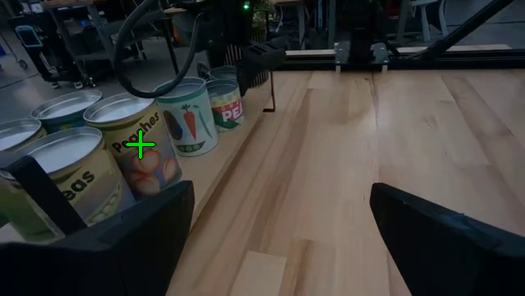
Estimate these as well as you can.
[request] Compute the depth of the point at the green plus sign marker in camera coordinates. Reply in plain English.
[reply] From the lens, the point at the green plus sign marker is about 24.4 cm away.
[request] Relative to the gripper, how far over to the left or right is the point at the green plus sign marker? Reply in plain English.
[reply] The side offset from the fingertips to the point at the green plus sign marker works out to 12.4 cm to the left.
